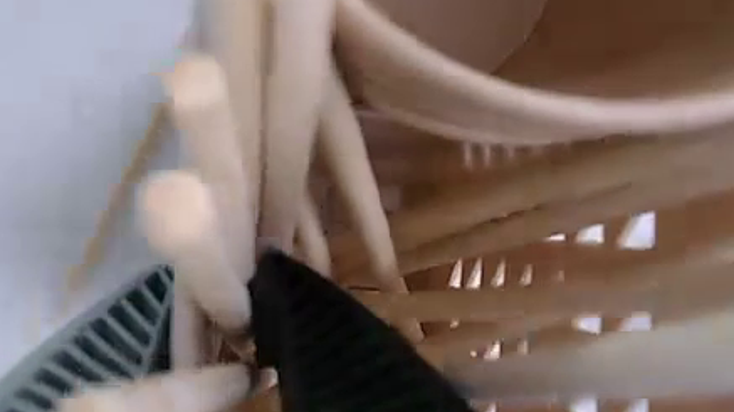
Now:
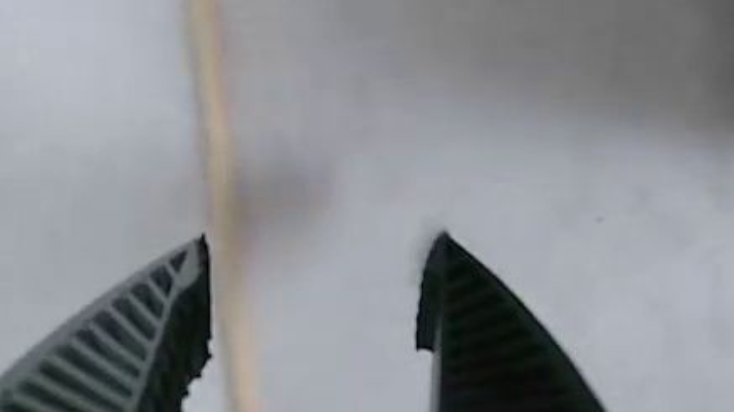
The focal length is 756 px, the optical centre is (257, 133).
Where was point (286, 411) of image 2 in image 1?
out of view
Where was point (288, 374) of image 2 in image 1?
out of view
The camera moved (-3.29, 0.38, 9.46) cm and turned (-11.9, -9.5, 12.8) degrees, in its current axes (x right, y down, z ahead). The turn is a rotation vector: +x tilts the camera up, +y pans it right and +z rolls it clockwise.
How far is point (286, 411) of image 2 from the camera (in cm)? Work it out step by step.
In image 1: out of view, so can't triangulate
Depth by eye ~ 17.1 cm
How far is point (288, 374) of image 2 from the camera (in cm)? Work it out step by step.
In image 1: out of view, so can't triangulate
Depth by eye ~ 16.9 cm
